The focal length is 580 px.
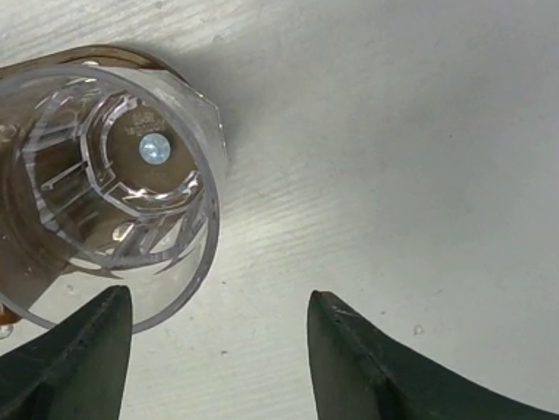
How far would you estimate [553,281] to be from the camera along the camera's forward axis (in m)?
0.289

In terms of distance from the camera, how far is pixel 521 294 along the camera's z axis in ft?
0.957

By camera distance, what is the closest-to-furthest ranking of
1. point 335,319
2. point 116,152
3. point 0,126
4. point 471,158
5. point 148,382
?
point 335,319 < point 0,126 < point 116,152 < point 471,158 < point 148,382

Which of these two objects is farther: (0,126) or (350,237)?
(350,237)

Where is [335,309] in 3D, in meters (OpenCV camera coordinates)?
(0.012, 0.021, 0.125)

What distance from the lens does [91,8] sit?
0.840 ft

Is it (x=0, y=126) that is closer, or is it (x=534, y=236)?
(x=0, y=126)

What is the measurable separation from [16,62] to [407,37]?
7.07 inches

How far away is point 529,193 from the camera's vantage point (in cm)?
27.6

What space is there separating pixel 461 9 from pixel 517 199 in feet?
0.295

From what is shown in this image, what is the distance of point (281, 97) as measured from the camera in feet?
0.872

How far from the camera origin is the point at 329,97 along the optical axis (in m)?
0.265

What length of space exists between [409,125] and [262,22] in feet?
0.263

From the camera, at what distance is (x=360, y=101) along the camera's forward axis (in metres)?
0.265

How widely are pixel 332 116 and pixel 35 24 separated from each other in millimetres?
143

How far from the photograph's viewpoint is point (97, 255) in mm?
218

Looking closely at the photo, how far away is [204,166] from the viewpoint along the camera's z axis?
0.572 feet

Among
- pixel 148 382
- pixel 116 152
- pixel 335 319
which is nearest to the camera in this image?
pixel 335 319

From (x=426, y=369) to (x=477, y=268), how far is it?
0.209 metres

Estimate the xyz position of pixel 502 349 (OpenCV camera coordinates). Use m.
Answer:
(0.113, 0.071, 0.301)

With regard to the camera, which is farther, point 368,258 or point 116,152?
point 368,258

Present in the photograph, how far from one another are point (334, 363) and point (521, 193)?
0.197 meters

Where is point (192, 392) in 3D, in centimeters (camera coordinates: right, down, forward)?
(-4.9, 10.3, 31.8)
